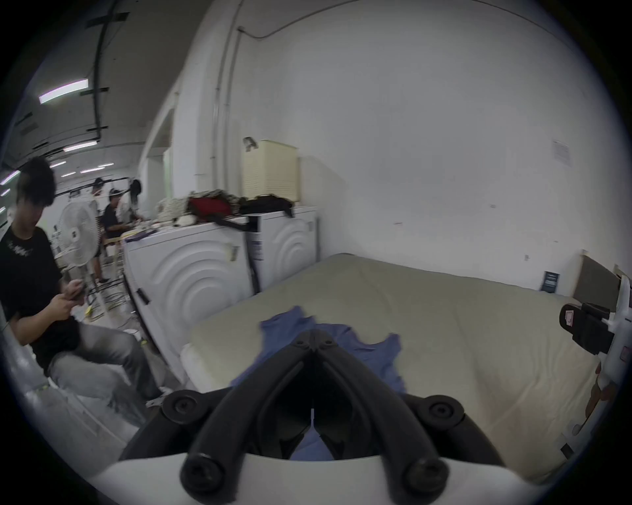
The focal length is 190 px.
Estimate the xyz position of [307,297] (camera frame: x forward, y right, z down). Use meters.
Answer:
(0.780, -0.037, 0.187)

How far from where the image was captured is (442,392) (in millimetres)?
302

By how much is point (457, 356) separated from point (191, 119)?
7.534ft

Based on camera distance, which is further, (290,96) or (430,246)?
(290,96)

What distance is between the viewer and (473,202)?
85.8cm

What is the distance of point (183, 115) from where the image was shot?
3.928ft

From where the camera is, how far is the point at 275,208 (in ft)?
3.357

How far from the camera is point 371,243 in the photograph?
1.314 metres

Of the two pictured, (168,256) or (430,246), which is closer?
(168,256)

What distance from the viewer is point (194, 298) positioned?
647 millimetres

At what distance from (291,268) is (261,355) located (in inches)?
29.27

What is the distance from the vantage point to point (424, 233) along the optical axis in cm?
109.0

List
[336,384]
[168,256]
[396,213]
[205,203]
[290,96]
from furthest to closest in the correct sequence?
1. [290,96]
2. [396,213]
3. [205,203]
4. [168,256]
5. [336,384]

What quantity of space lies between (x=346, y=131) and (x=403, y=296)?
46.47 inches

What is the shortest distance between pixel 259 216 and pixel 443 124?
126.8 cm

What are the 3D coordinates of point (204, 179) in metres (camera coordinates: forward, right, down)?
(1.349, -0.971, -0.640)

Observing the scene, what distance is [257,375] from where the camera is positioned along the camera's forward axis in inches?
2.54

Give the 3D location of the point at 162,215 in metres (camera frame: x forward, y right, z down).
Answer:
(0.717, -0.770, -0.189)

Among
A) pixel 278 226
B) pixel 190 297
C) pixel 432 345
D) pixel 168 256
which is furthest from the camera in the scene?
pixel 278 226

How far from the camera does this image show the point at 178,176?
1457 millimetres

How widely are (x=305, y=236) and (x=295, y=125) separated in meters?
1.002

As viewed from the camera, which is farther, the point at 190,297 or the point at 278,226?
the point at 278,226

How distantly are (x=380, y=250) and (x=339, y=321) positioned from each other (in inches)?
31.98
